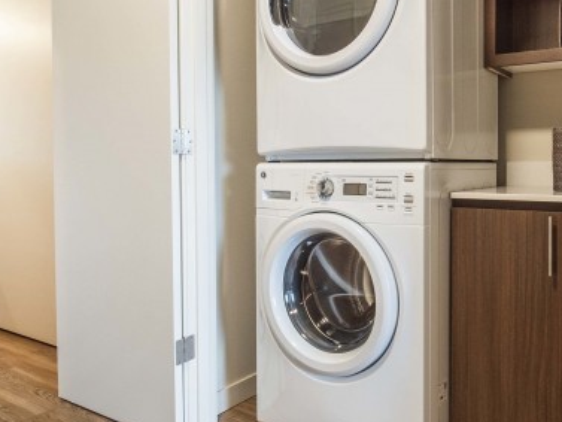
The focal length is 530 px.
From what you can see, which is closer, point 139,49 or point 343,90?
point 343,90

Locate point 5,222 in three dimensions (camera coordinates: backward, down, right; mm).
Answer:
(-3197, 52, -1504)

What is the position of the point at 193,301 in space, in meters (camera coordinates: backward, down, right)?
(-1.88, 0.30, -0.29)

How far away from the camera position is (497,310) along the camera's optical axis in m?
1.47

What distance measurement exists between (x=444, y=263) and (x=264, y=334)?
2.13 feet

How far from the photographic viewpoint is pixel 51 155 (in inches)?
113

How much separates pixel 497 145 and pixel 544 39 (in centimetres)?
43

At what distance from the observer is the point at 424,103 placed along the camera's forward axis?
137 cm

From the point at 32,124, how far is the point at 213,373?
1758mm

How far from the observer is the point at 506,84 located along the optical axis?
1899 millimetres

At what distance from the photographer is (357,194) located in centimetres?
153

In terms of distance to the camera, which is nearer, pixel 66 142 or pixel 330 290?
pixel 330 290

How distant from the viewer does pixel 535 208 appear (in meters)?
1.37

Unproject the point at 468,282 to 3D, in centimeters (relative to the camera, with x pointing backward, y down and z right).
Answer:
(-151, 21, 56)

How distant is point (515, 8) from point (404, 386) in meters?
1.42

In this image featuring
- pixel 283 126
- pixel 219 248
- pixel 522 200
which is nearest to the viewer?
pixel 522 200

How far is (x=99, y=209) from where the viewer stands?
2.05m

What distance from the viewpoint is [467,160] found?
5.47 ft

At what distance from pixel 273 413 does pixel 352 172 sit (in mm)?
861

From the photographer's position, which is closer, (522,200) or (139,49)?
(522,200)

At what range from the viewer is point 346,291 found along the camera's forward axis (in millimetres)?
1712

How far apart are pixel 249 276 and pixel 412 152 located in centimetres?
97

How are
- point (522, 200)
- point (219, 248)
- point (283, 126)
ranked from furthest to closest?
point (219, 248) → point (283, 126) → point (522, 200)
